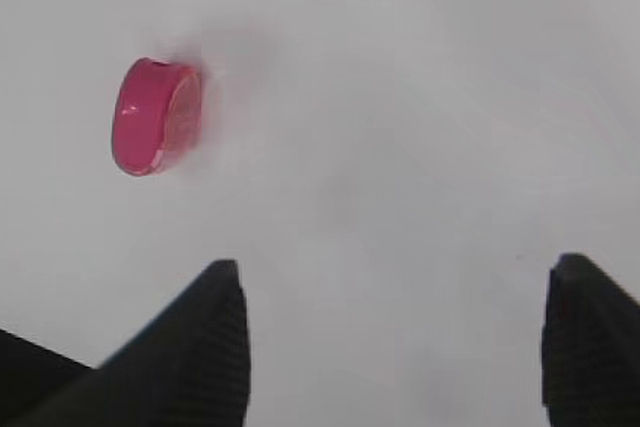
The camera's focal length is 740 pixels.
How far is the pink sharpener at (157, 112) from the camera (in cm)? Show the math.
True span ≈ 3.9 cm
Edges: (151, 174), (163, 63)
Span in the image = √((163 - 151)² + (174 - 63)²) = 112 px
Depth = focal length × true span / span in the image = 740 × 3.9 / 112 = 25.8 cm
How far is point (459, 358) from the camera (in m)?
0.301
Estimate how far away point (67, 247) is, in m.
0.306
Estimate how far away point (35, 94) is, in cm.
29.2
